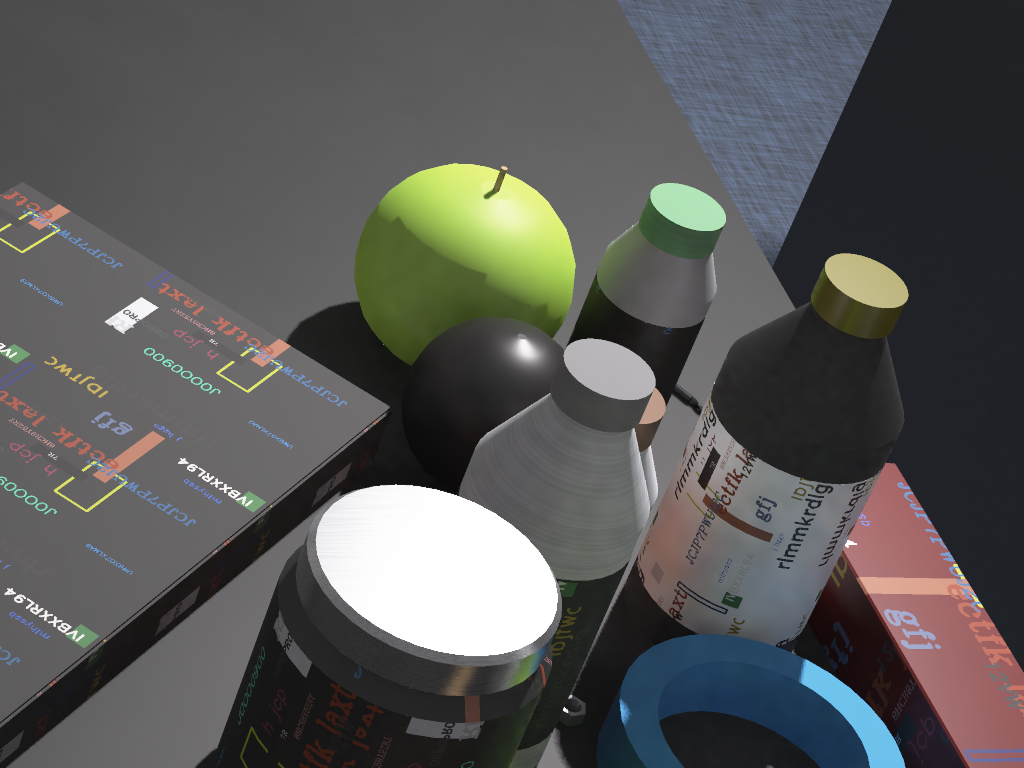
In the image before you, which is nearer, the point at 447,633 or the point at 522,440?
the point at 447,633

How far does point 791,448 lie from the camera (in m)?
1.058

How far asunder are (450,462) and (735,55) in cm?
209.0

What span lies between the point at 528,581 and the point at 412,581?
0.036 metres

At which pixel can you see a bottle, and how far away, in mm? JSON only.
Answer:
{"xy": [776, 467], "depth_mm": 1063}

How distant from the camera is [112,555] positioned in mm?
1021

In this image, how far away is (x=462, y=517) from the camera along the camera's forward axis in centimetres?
88.4

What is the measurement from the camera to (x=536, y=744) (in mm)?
1032

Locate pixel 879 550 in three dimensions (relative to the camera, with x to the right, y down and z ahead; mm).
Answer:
(134, 61, 1145)

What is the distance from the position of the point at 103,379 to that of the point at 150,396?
0.057 ft

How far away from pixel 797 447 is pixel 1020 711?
129mm

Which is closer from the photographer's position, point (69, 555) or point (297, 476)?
point (69, 555)

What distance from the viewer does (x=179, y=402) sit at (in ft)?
3.600

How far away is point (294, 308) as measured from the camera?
1212 millimetres

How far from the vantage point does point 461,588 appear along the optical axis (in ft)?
2.818

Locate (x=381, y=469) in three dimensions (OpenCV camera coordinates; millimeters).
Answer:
(-48, 31, 1149)

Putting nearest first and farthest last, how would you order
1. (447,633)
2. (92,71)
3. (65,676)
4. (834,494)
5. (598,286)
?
(447,633) < (65,676) < (834,494) < (598,286) < (92,71)

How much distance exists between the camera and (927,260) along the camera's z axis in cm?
186.3
